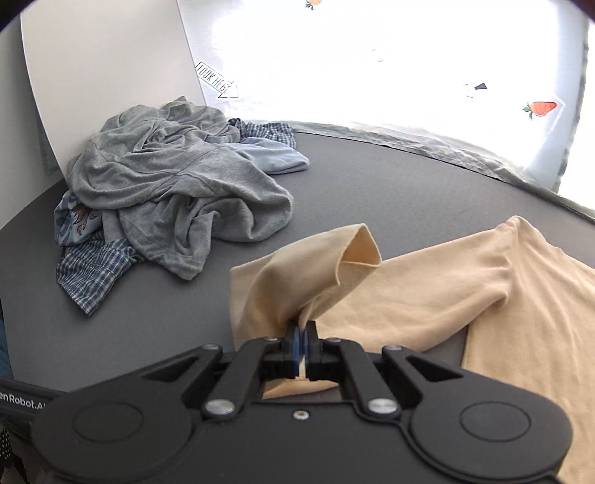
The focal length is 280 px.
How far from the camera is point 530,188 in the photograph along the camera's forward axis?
14.87 inches

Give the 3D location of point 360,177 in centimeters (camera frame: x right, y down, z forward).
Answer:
(9.2, -13.3, 43.3)

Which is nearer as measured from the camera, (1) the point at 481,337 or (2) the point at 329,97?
(1) the point at 481,337

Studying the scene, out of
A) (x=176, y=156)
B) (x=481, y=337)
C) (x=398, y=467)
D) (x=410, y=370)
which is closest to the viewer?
(x=398, y=467)

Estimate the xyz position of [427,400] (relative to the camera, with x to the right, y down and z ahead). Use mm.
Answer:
(29, 33, 55)

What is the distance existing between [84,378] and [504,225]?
1.769 feet

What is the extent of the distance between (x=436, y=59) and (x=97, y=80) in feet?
2.090

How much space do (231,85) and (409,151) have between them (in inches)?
18.22

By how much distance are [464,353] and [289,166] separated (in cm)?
38.3

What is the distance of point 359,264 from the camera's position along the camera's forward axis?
14.4 centimetres

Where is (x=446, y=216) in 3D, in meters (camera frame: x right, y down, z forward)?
(0.196, -0.058, 0.347)

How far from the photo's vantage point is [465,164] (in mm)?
447

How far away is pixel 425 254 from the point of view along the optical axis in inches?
11.64

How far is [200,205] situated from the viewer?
31.5 centimetres

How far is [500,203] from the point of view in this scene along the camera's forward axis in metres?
0.365

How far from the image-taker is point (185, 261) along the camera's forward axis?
0.289 m

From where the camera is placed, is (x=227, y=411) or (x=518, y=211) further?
(x=518, y=211)

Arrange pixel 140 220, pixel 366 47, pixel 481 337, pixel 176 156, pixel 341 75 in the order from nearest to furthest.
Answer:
pixel 481 337 → pixel 140 220 → pixel 176 156 → pixel 366 47 → pixel 341 75

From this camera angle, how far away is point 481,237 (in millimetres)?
300

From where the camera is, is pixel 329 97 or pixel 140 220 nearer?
pixel 140 220

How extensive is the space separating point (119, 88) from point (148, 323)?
478mm

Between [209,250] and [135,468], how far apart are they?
0.285 meters

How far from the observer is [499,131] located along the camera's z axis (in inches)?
15.10
